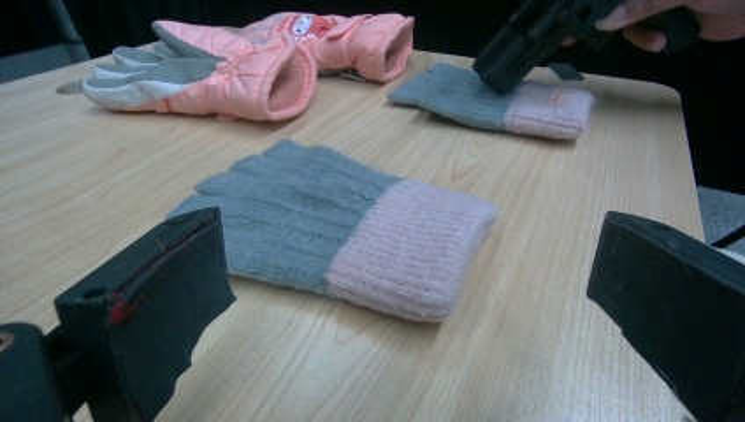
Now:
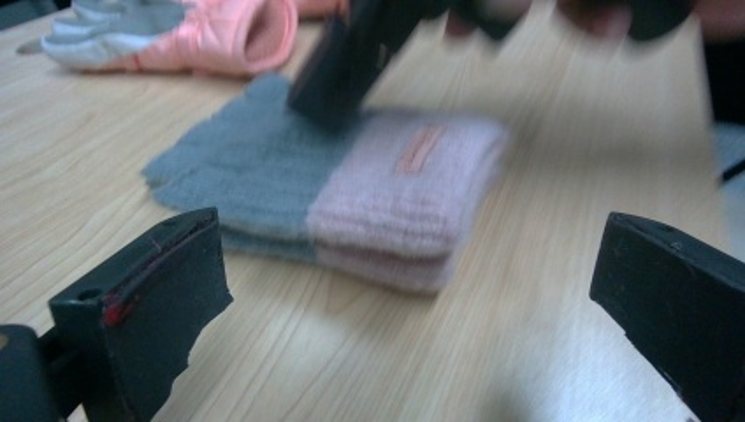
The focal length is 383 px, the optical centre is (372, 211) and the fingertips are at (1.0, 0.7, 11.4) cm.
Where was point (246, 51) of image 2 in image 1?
[269, 101]
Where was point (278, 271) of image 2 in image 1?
[290, 302]
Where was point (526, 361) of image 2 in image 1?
[523, 396]
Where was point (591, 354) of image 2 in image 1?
[585, 393]
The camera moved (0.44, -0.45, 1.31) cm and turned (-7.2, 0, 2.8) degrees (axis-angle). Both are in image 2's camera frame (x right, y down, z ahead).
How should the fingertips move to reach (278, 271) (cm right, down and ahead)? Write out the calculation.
In image 1: (290, 302)
Lens distortion: small
Corrected for the turn = (290, 302) rotated by (7.2, 0, -2.8) degrees = (295, 256)
Shift in x = 295 − 278 = 17 px
Pixels from centre = 295 − 372 = -77 px
Depth = (focal length × move right − pixels from centre × move ahead) ÷ shift = (383 × 0.44 − (-77) × 1.31) ÷ 17 = (168.52 − (-100.87)) ÷ 17 = 269.39 ÷ 17 = 15.8 cm
Right of the camera = (x − centre x) × depth ÷ focal length = (278 − 372) × 15.8 ÷ 383 = -3.9 cm
Down from the camera = (y − centre y) × depth ÷ focal length = (271 − 211) × 15.8 ÷ 383 = 2.5 cm
Offset = (right, down, depth) − fingertips = (-3.9, 2.5, 15.8) − (1.0, 0.7, 11.4) = (-4.9, 1.8, 4.4) cm
If I closed now, would that point be between the fingertips? no
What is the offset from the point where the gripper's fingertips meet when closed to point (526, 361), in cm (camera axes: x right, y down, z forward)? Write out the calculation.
In image 1: (523, 396)
Lens distortion: small
Corrected for the turn = (523, 396) rotated by (7.2, 0, -2.8) degrees = (523, 333)
Shift in y = 333 − 361 = -28 px
Pixels from centre = 333 − 211 = 122 px
Depth = (focal length × move down − pixels from centre × move ahead) ÷ shift = (383 × (-0.45) − 122 × 1.31) ÷ (-28) = (-172.35 − 159.82) ÷ (-28) = -332.17 ÷ (-28) = 11.9 cm
Right of the camera = (x − centre x) × depth ÷ focal length = (526 − 372) × 11.9 ÷ 383 = 4.8 cm
Down from the camera = (y − centre y) × depth ÷ focal length = (361 − 211) × 11.9 ÷ 383 = 4.7 cm
Offset = (right, down, depth) − fingertips = (4.8, 4.7, 11.9) − (1.0, 0.7, 11.4) = (3.8, 4.0, 0.5) cm
If I closed now, would that point be between the fingertips? no
